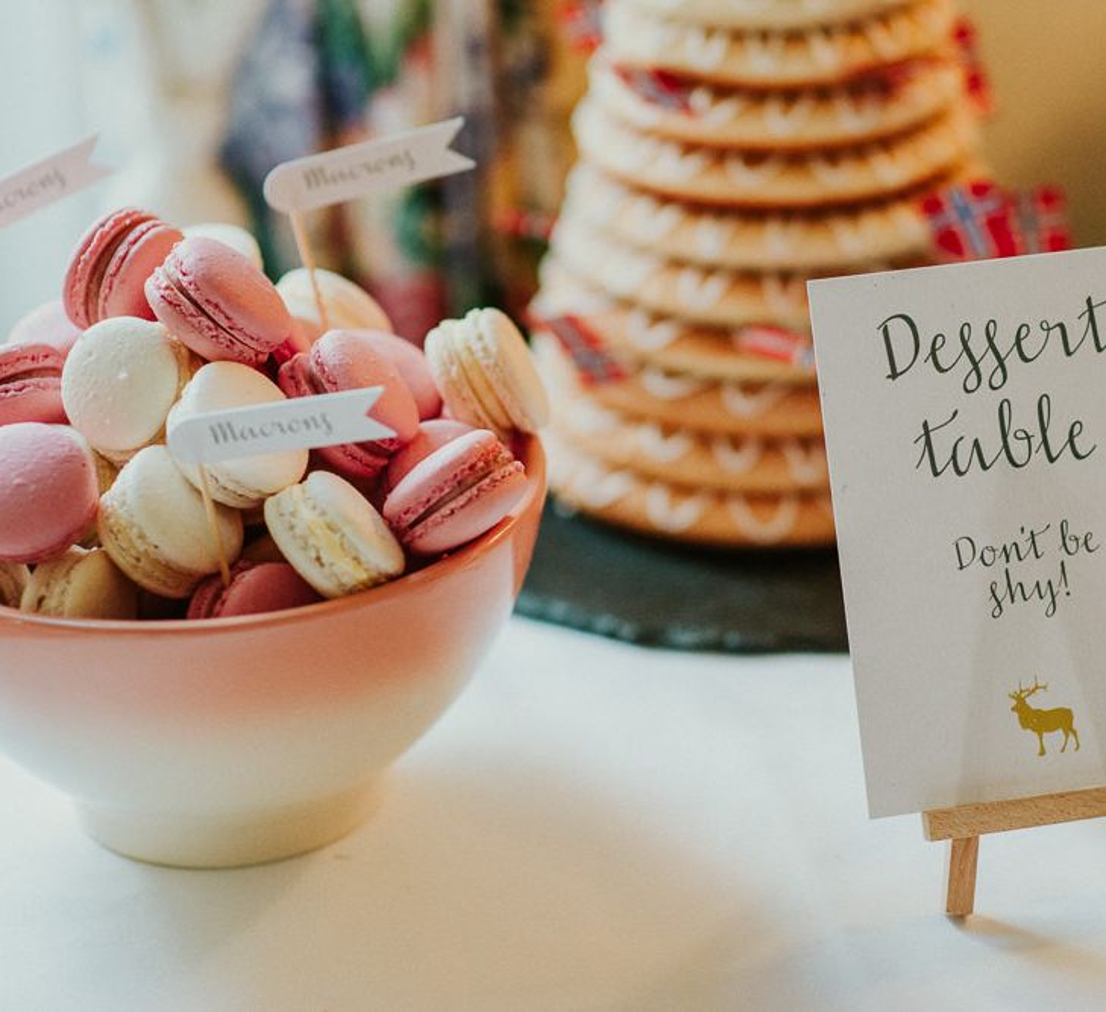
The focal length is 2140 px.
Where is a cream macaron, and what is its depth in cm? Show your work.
Pixel: (164, 527)
Opposite edges: (119, 474), (207, 575)
Span in pixels = √((207 − 119)² + (575 − 474)²) = 134 px
Real span ≈ 3.9 cm
Depth = focal length × real span / span in pixels = 2140 × 3.9 / 134 = 62.3 cm
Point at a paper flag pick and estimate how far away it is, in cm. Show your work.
Pixel: (278, 427)
Opposite edges: (169, 443), (386, 425)
Span in pixels = √((386 − 169)² + (443 − 425)²) = 218 px
Real span ≈ 6.1 cm
Depth = focal length × real span / span in pixels = 2140 × 6.1 / 218 = 59.9 cm
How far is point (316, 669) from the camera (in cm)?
61.4
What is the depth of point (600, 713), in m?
0.768
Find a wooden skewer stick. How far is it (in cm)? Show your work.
Pixel: (308, 264)
Opposite edges: (293, 211), (328, 330)
Span in pixels = √((328 − 293)² + (330 − 211)²) = 124 px
Real span ≈ 4.1 cm
Depth = focal length × real span / span in pixels = 2140 × 4.1 / 124 = 70.8 cm
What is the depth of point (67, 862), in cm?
68.7
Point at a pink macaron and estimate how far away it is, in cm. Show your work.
Pixel: (354, 374)
Opposite edges: (319, 339), (390, 454)
Span in pixels = √((390 − 319)² + (454 − 339)²) = 135 px
Real span ≈ 4.1 cm
Depth = focal length × real span / span in pixels = 2140 × 4.1 / 135 = 65.0 cm
